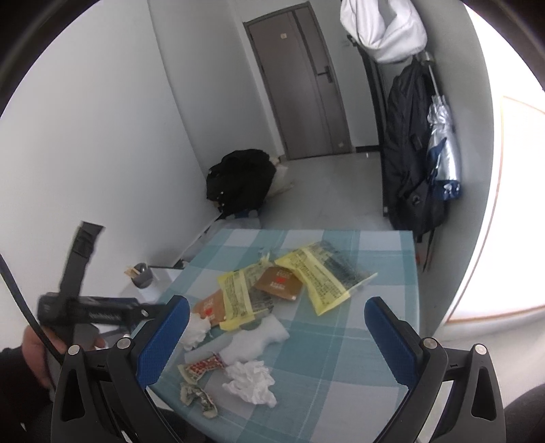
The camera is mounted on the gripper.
depth from camera for point (145, 86)
77.4cm.
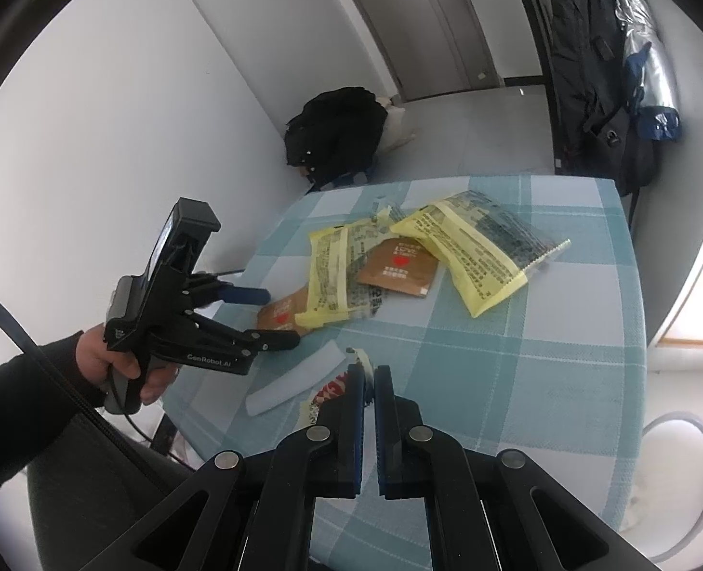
depth from camera for point (387, 136)
129.4cm.
